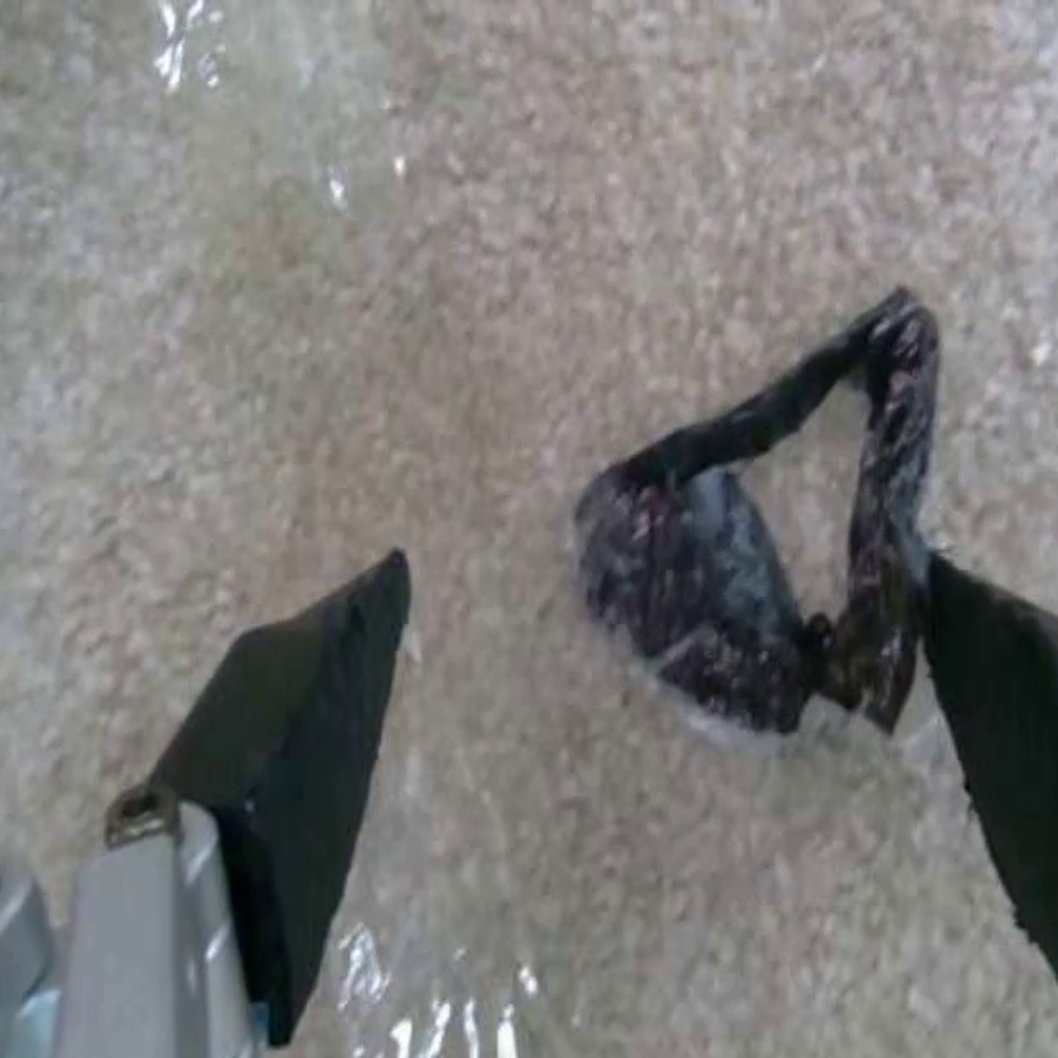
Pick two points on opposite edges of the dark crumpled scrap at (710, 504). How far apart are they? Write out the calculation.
Actual size: about 5.4 cm
Edges: (580, 497), (920, 516)
Apparent size = sqrt((920 - 580)^2 + (516 - 497)^2) = 341 px
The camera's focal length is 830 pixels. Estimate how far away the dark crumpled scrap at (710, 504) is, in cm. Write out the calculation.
Depth = focal length * actual size / apparent size = 830 * 5.4 / 341 = 13.1 cm
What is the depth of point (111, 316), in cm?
15.0
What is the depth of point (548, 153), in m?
0.143
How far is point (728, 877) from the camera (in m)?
0.130
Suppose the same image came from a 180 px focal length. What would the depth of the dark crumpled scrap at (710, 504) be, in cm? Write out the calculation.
Depth = focal length * actual size / apparent size = 180 * 5.4 / 341 = 2.9 cm
